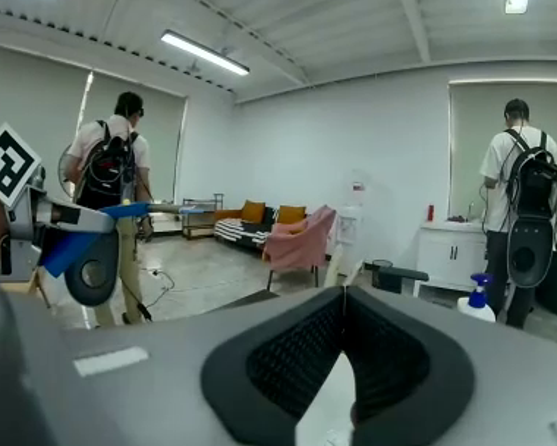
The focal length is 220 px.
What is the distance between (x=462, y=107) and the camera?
1.75 metres

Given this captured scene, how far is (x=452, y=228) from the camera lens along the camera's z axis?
5.348 feet

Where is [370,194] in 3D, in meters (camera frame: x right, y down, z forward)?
(1.156, -0.347, 2.646)

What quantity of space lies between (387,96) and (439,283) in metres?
2.38

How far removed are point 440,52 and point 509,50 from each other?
823 mm

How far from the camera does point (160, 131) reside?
363.3cm

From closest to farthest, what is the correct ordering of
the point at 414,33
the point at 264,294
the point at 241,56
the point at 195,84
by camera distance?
the point at 264,294 < the point at 414,33 < the point at 241,56 < the point at 195,84

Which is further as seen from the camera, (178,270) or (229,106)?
(229,106)

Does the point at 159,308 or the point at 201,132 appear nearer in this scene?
the point at 159,308

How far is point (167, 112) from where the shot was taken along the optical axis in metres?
3.62

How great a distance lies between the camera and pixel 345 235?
8.389ft

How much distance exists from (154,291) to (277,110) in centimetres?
320.2

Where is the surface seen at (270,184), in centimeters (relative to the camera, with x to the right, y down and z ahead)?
(-15.1, -65.5, 382.1)

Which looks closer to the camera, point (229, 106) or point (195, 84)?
point (195, 84)

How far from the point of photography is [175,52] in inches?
105.36

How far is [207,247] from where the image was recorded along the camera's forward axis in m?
3.63

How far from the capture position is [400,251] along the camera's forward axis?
243.5cm

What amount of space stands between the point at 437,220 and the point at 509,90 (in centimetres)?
186.0

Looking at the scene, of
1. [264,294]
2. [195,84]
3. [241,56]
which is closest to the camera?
[264,294]

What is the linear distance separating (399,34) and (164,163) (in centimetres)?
405.2

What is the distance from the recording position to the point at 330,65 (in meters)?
2.58

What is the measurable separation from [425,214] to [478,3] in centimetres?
232.2

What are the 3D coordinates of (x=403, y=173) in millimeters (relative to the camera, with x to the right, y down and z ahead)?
(1488, -564, 2318)
